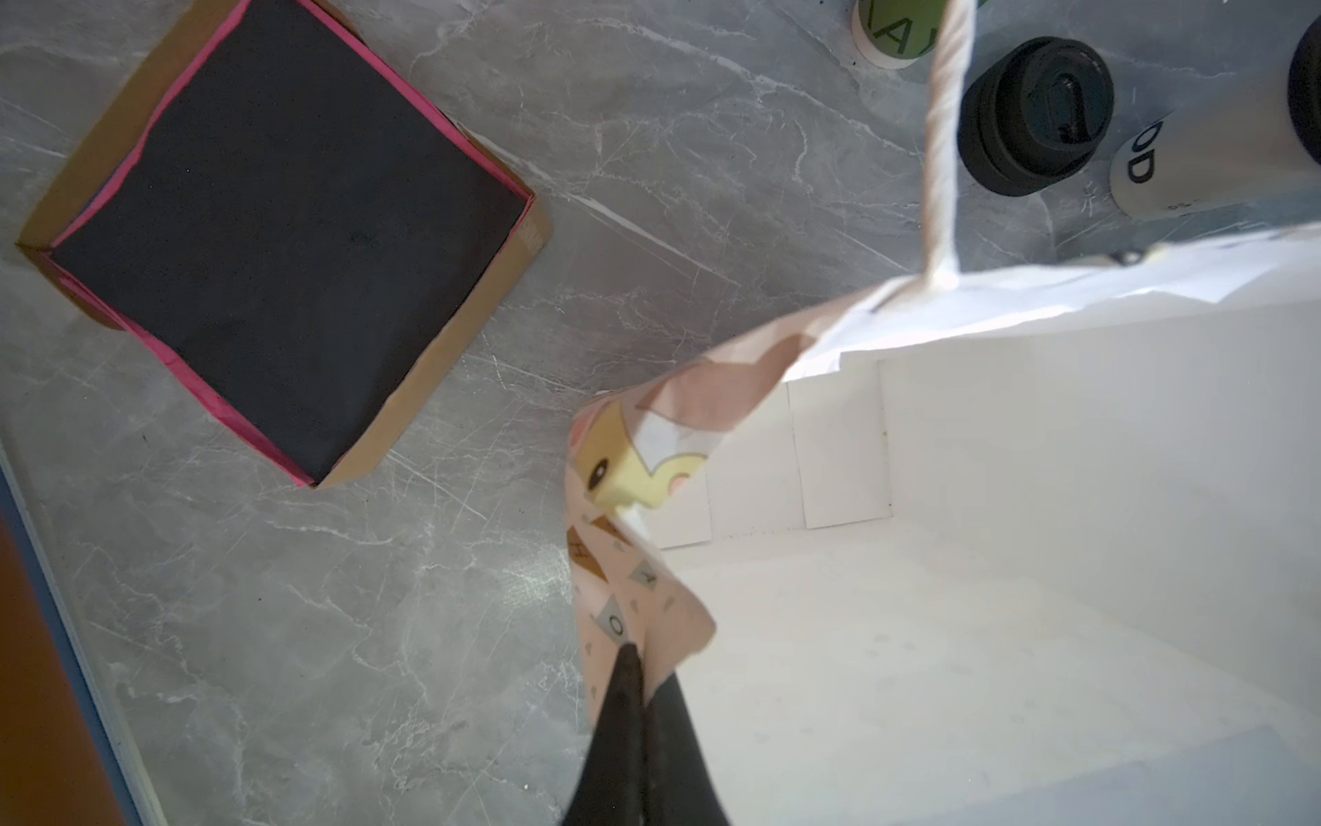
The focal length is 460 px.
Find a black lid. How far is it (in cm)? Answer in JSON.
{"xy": [1039, 107], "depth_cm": 30.4}
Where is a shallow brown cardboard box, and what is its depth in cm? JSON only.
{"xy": [121, 124], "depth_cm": 25.9}
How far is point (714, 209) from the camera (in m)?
0.331
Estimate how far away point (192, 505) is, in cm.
31.5
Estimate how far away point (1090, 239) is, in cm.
35.1
